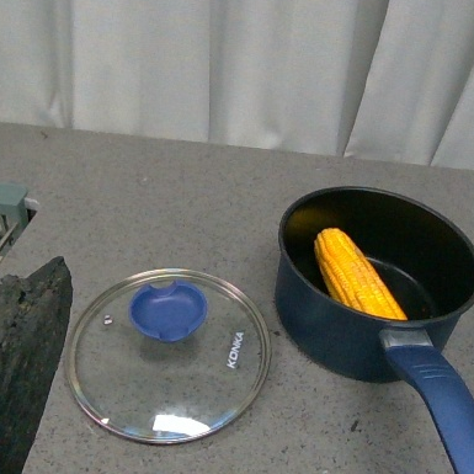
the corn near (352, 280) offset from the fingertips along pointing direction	238 millimeters
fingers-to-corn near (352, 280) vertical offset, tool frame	Down 206 millimeters
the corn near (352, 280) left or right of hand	Right
